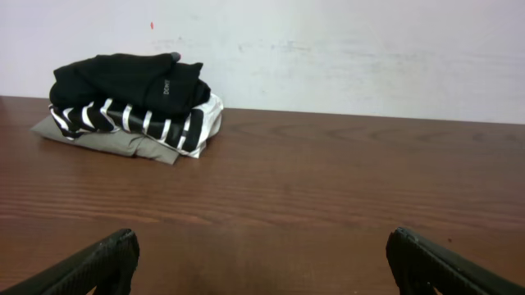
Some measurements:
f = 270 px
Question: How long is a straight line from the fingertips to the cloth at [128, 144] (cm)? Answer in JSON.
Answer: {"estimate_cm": 36.7}

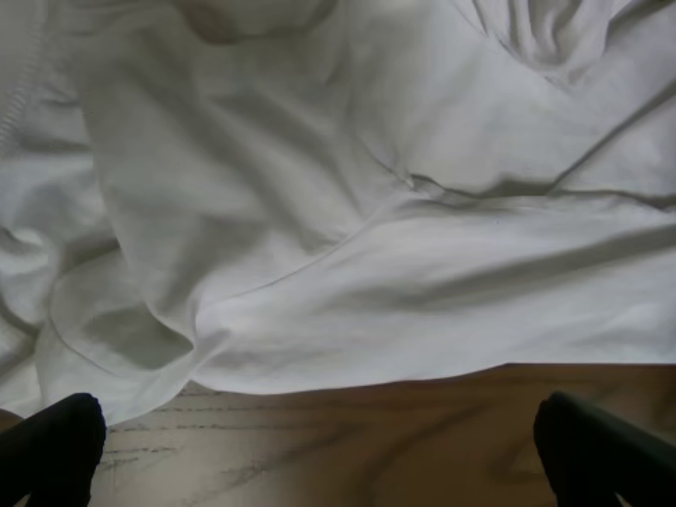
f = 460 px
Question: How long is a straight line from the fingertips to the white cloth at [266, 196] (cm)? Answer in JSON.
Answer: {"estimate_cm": 13.4}

